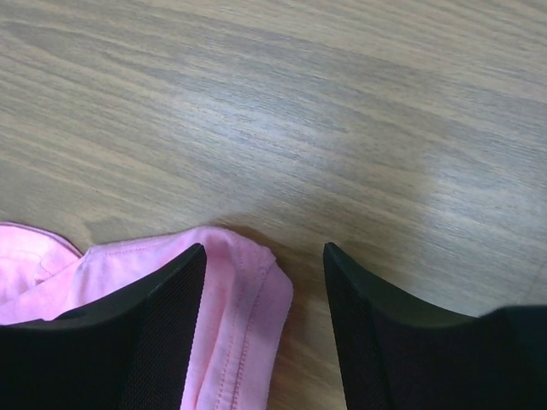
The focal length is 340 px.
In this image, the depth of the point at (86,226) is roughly 201 mm.
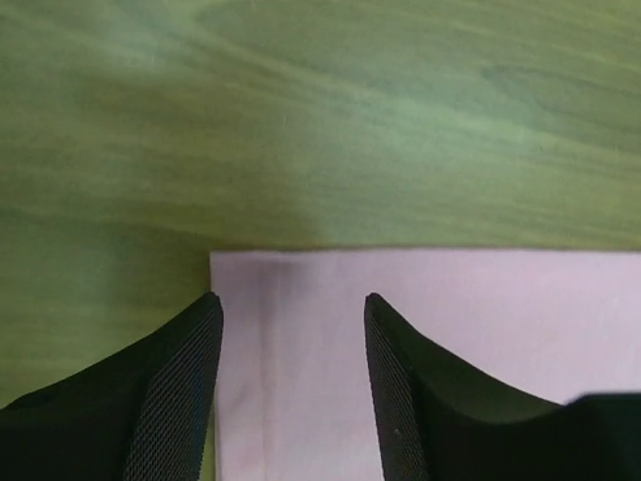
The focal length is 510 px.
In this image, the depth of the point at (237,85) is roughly 156 mm.
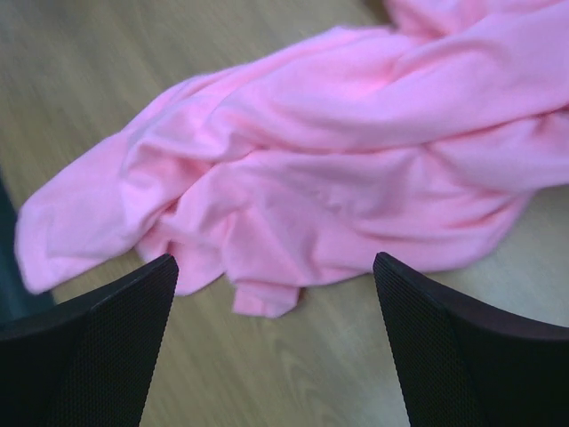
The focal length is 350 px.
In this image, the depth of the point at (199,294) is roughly 282 mm.
